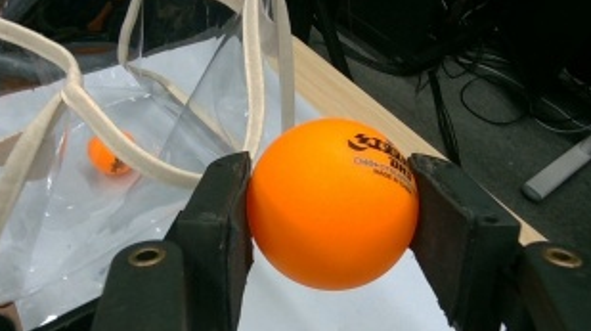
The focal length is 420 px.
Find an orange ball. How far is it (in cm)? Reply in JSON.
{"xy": [331, 196], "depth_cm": 8.1}
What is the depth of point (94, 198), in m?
0.357
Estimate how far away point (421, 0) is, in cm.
148.9
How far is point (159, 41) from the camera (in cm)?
45.5
